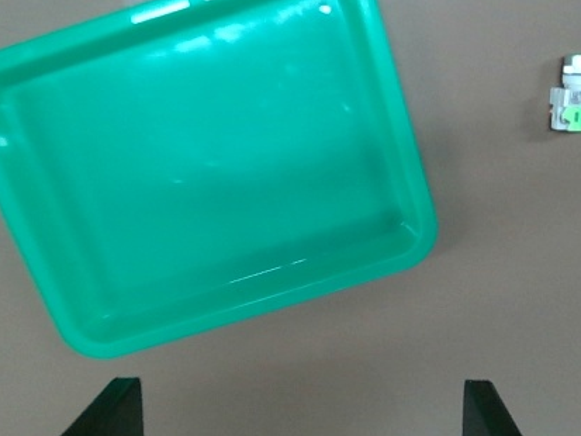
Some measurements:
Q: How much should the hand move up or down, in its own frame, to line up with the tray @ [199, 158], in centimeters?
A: up by 6.0 centimeters
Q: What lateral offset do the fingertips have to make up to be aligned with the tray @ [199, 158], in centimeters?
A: left by 10.7 centimeters
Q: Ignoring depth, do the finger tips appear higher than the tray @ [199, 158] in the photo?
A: no
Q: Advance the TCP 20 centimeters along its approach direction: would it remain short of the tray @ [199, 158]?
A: yes
